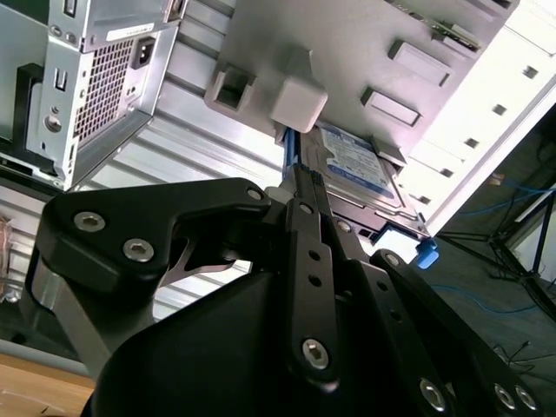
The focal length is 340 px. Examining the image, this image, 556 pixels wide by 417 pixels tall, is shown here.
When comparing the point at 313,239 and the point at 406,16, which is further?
the point at 406,16

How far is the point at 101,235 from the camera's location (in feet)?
0.24

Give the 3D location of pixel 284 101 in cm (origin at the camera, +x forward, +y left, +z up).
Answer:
(20.3, -0.4, 6.2)

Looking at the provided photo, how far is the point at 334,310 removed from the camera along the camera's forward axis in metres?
0.08

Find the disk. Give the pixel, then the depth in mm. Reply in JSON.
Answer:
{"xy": [360, 160], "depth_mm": 295}

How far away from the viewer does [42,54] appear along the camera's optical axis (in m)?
0.18

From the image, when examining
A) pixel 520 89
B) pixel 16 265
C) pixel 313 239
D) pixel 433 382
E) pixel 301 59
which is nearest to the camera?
pixel 433 382

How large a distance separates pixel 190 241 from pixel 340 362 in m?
0.06

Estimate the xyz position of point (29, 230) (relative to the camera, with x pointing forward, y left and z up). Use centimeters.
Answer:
(44.9, 32.6, -3.2)

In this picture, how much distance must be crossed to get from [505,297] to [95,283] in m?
1.90

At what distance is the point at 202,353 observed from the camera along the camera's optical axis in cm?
6.2

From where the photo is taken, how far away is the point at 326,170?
244 millimetres

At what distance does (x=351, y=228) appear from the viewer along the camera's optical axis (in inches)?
5.12

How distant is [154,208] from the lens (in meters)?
0.09

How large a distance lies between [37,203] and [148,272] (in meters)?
0.45

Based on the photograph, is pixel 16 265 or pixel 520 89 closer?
pixel 520 89

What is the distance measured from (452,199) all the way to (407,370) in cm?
37.7

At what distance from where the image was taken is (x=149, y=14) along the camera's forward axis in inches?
9.06
